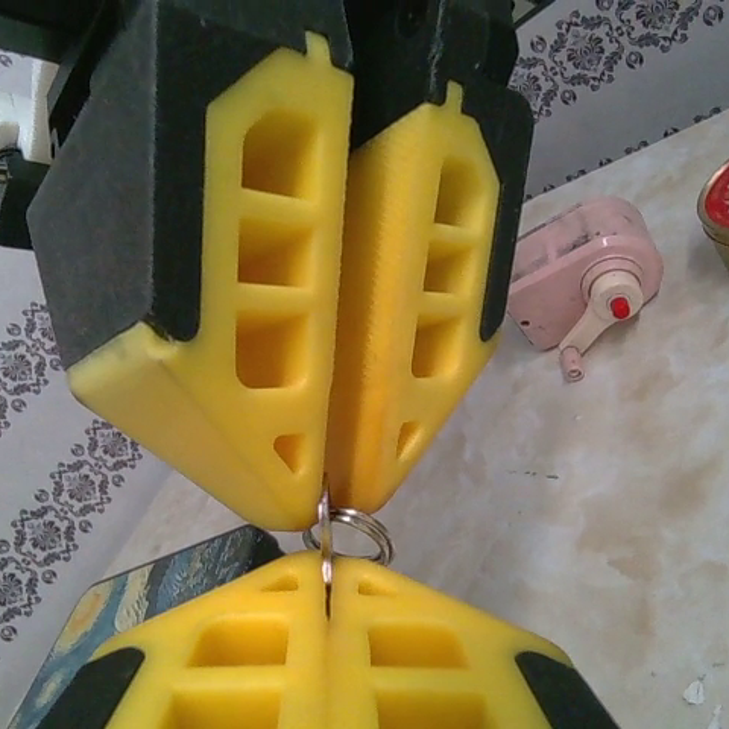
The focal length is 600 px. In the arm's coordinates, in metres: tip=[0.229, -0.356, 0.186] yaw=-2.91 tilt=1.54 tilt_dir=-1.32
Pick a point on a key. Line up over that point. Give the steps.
Key: pixel (328, 561)
Going straight down, the gripper lands at: (330, 587)
Offset right in the picture ≈ 0.006 m
Offset up in the picture ≈ -0.005 m (measured parallel to the ground, though from here the point appears above the landing spot)
Picture right, in the arm's axes = (cos(yaw), sin(yaw)) = (cos(-2.91), sin(-2.91)) = (-0.973, -0.230)
Picture up, in the arm's axes = (-sin(yaw), cos(yaw)) = (0.230, -0.973)
Move = offset right × picture right + offset up × picture up = 0.006 × (-0.973, -0.230) + (-0.005) × (0.230, -0.973) = (-0.007, 0.003) m
New position = tip + move = (0.229, -0.356) + (-0.007, 0.003) = (0.222, -0.353) m
Distance to move = √((-0.007)² + 0.003²) = 0.008 m
Lined up to begin with (within 0.02 m)? 0.008 < 0.02, so yes
